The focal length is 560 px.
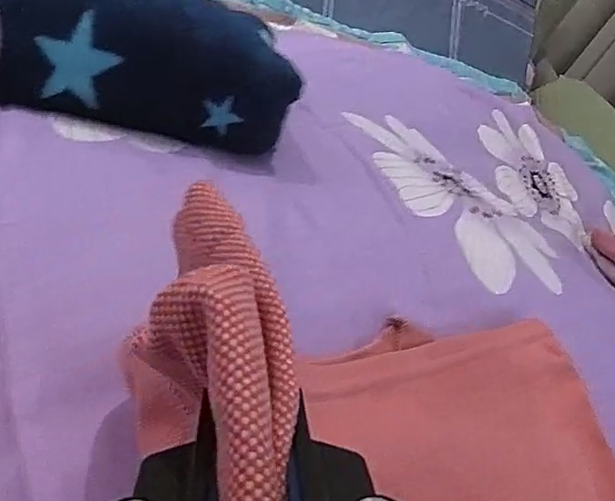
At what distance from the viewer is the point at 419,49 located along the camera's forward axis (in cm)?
104.2

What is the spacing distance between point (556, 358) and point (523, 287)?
6.9 centimetres

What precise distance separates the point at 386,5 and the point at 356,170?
0.714m

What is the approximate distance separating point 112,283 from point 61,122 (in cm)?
12.4

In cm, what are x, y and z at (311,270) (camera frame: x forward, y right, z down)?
(30.6, 0.2, 1.1)

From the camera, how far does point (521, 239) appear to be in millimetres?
476

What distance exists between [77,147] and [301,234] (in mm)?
135

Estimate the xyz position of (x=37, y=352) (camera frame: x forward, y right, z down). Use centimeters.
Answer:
(19.5, -10.3, 3.9)

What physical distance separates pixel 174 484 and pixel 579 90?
1465 mm

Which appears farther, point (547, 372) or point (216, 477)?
point (547, 372)

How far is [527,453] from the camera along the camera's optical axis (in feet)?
0.971

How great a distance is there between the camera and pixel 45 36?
0.283 metres

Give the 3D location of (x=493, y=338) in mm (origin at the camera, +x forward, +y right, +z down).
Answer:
(347, 121, 56)

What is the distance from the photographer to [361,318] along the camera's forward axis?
0.300 metres

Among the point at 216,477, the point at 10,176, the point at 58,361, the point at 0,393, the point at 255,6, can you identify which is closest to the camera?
the point at 216,477

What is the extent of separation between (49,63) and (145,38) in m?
0.059

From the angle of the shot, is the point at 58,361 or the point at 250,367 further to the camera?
the point at 58,361

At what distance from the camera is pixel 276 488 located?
3.30 inches

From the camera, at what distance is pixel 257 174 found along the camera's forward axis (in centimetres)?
34.5

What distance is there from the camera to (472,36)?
1104 mm

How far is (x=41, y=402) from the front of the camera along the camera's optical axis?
0.183 metres

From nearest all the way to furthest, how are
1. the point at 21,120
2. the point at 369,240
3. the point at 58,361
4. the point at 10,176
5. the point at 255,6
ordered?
1. the point at 58,361
2. the point at 10,176
3. the point at 21,120
4. the point at 369,240
5. the point at 255,6
